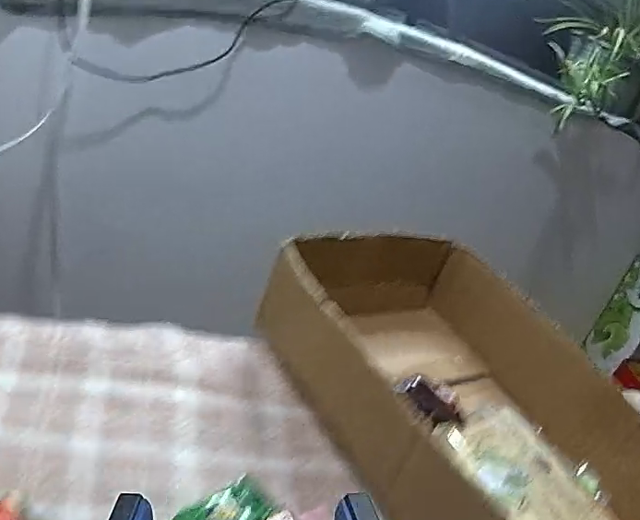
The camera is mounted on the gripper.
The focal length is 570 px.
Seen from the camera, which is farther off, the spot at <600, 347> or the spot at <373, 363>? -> the spot at <600, 347>
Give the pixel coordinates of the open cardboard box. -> <456, 415>
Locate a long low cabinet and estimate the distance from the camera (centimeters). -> no long low cabinet visible
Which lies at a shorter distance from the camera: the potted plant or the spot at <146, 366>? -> the spot at <146, 366>
